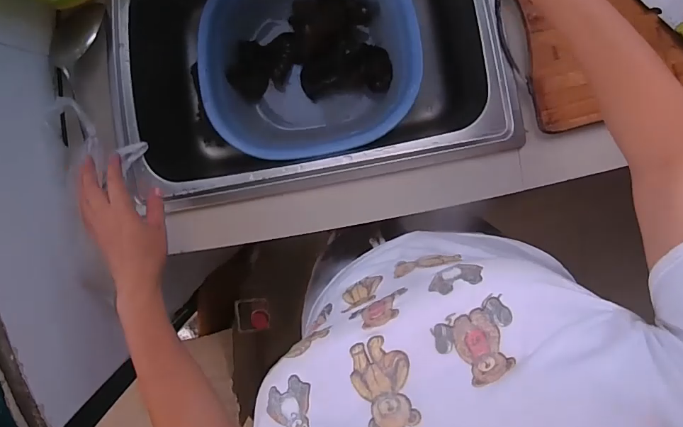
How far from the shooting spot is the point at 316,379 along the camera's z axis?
0.283 metres

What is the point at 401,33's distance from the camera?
0.581 m

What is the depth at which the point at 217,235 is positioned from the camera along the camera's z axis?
534 millimetres

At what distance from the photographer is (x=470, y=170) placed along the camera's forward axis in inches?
20.36

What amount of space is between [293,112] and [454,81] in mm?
259

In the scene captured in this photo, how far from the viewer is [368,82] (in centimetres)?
65.9

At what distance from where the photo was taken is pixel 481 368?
0.242 m

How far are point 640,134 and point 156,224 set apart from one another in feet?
1.549

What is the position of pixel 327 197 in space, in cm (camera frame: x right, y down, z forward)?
(-1.7, -1.9, 52.5)

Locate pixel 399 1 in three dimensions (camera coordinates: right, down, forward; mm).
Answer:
(76, -303, 570)

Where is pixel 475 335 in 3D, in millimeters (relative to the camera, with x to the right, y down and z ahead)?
(80, 78, 256)

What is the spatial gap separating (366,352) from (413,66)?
1.363 ft

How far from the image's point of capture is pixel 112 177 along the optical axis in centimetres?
43.7

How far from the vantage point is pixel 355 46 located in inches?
26.06

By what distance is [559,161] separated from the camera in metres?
0.504
